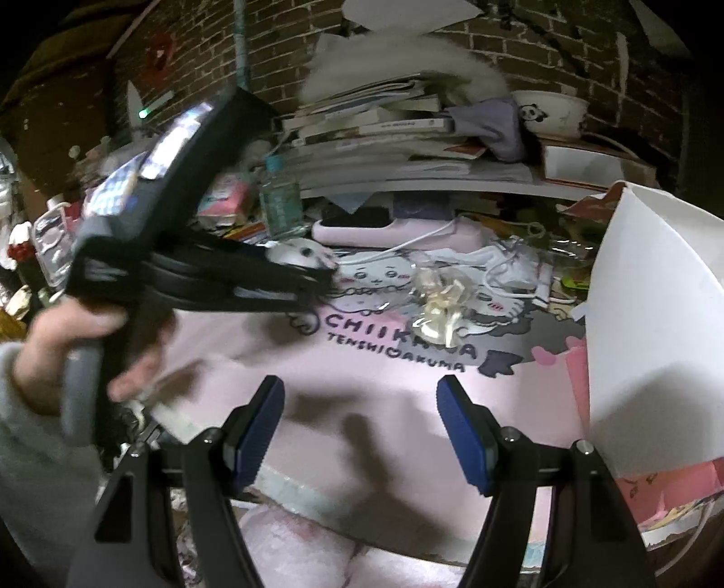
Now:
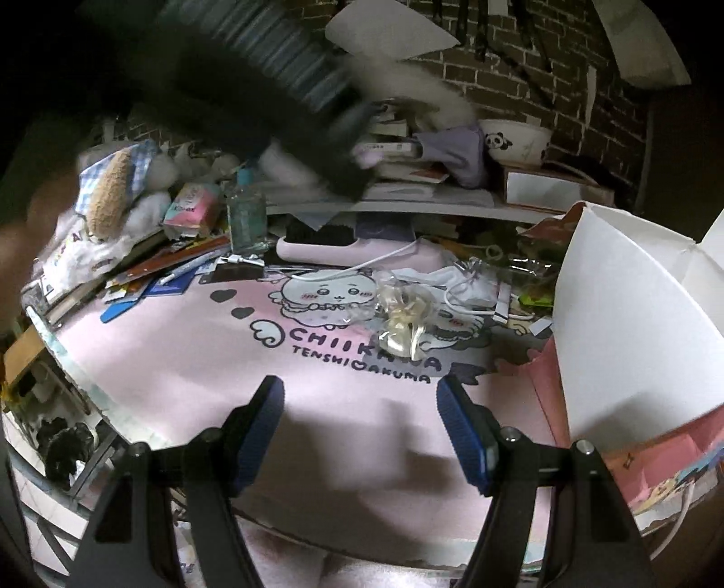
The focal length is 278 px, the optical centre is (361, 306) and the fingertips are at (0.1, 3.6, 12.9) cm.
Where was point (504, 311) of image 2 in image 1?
[545, 295]
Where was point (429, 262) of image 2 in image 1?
[468, 241]
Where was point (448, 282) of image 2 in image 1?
[487, 263]
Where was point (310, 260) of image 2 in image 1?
[347, 243]
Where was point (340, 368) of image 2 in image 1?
[375, 355]
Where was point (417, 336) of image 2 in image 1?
[453, 322]
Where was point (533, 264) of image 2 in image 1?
[574, 246]
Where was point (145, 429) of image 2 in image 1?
[180, 417]
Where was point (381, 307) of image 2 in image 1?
[417, 291]
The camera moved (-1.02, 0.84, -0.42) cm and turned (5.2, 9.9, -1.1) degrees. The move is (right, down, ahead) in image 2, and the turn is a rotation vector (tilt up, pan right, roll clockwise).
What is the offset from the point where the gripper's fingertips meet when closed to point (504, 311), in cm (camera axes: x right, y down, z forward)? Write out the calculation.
Match in image 1: (545, 295)
Lens distortion: too large to triangulate
Estimated depth ≈ 24.7 cm
Right of the camera ≈ 14.0 cm
Down from the camera ≈ 0.5 cm
Offset = (right, down, depth) - fingertips = (14.0, 0.5, 24.7) - (0.1, 3.6, 12.9) = (13.9, -3.1, 11.8) cm
Is that point where the fingertips would close? no
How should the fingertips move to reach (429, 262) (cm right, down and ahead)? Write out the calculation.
Match in image 1: (468, 241)
Lens distortion: too large to triangulate
Estimated depth ≈ 30.5 cm
Right of the camera ≈ 7.6 cm
Down from the camera ≈ -5.0 cm
Offset = (right, down, depth) - fingertips = (7.6, -5.0, 30.5) - (0.1, 3.6, 12.9) = (7.5, -8.6, 17.6) cm
Is that point where the fingertips would close? no
